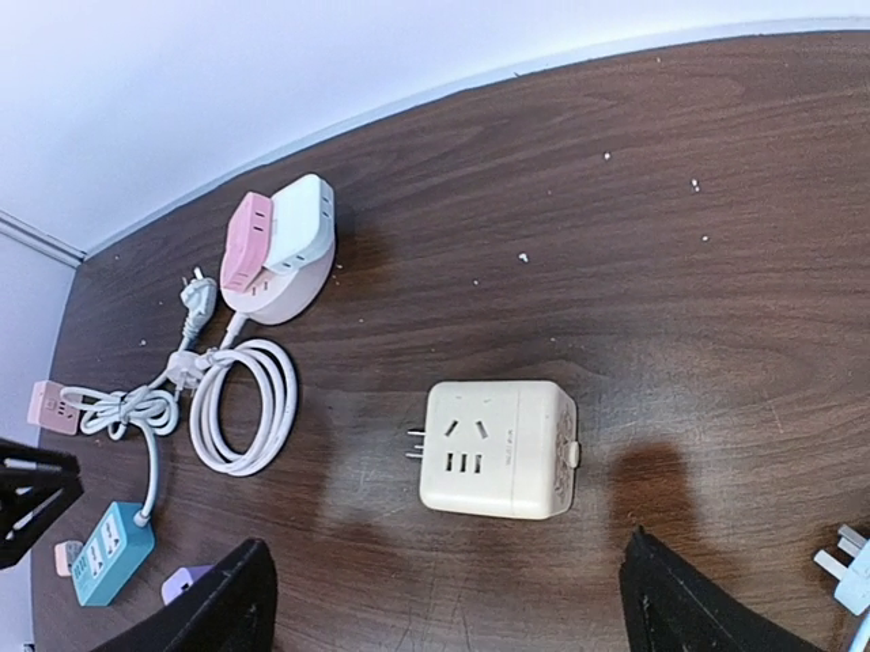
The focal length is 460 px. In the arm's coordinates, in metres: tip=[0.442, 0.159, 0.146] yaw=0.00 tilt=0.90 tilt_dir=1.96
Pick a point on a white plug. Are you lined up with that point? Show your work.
White plug: at (499, 448)
Going straight down, the gripper lands at: (571, 529)
Offset right in the picture ≈ -0.015 m
Offset up in the picture ≈ 0.037 m
Picture right, in the arm's axes = (cos(yaw), sin(yaw)) = (cos(0.00), sin(0.00)) = (1.000, 0.000)
Picture up, in the arm's axes = (-sin(yaw), cos(yaw)) = (0.000, 1.000)
Move = offset right × picture right + offset up × picture up = -0.015 × (1.000, 0.000) + 0.037 × (0.000, 1.000) = (-0.015, 0.037) m
New position = tip + move = (0.442, 0.159) + (-0.015, 0.037) = (0.427, 0.196) m
Length of the move = √((-0.015)² + 0.037²) = 0.040 m
Lined up (within 0.02 m)? 0.040 ≥ 0.02, so no
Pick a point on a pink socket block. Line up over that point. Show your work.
Pink socket block: at (249, 234)
Going straight down, the gripper lands at: (571, 529)
Offset right in the picture ≈ -0.178 m
Offset up in the picture ≈ 0.185 m
Picture right, in the arm's axes = (cos(yaw), sin(yaw)) = (cos(0.00), sin(0.00)) = (1.000, 0.000)
Picture up, in the arm's axes = (-sin(yaw), cos(yaw)) = (0.000, 1.000)
Move = offset right × picture right + offset up × picture up = -0.178 × (1.000, 0.000) + 0.185 × (0.000, 1.000) = (-0.178, 0.185) m
New position = tip + move = (0.442, 0.159) + (-0.178, 0.185) = (0.264, 0.344) m
Length of the move = √((-0.178)² + 0.185²) = 0.257 m
Lined up before moving (within 0.02 m)? 0.257 ≥ 0.02, so no
